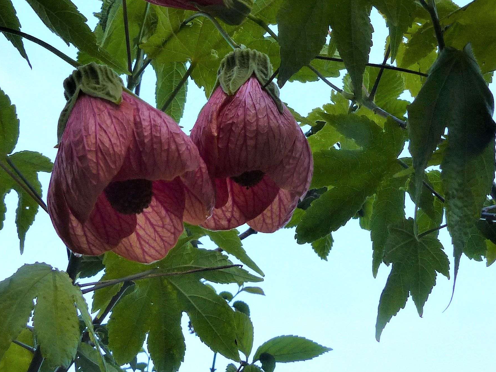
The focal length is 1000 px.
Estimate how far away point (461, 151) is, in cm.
21.8
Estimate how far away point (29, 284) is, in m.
0.276
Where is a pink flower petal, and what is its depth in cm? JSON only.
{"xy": [91, 151], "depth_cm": 25.3}
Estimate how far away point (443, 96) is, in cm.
22.3
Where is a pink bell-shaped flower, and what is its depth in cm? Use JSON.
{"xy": [123, 173], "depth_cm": 25.8}
